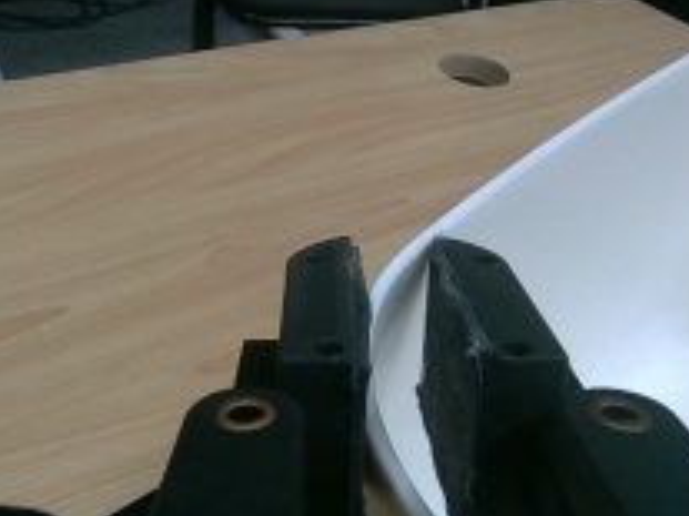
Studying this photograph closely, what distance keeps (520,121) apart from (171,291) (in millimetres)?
261

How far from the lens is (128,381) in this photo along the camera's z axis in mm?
262

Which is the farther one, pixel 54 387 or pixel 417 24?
pixel 417 24

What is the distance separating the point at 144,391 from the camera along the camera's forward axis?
0.850 ft

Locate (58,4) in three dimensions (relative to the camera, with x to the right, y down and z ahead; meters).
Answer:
(-0.768, -0.677, 1.930)

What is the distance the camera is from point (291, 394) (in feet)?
0.263

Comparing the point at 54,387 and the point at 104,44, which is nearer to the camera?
the point at 54,387

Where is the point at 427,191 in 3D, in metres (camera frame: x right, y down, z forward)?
(0.043, -0.035, 0.383)

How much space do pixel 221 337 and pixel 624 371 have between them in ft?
0.507

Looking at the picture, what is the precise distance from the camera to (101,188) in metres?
0.350

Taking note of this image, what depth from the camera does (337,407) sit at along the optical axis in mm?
80

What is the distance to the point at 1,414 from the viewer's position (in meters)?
0.244

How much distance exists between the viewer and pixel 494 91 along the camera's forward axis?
483 millimetres

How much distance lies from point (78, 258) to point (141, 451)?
107mm

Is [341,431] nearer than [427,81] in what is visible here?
Yes

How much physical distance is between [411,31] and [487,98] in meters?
0.103

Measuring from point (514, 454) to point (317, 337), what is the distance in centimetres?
2.6

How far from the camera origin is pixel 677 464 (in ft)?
0.215

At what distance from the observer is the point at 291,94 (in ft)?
1.465

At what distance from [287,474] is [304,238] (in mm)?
277

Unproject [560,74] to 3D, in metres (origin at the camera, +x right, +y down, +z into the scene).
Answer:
(0.152, -0.129, 0.518)

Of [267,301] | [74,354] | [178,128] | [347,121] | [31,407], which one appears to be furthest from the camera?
[347,121]

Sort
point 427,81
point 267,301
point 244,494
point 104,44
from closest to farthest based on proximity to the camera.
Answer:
point 244,494, point 267,301, point 427,81, point 104,44
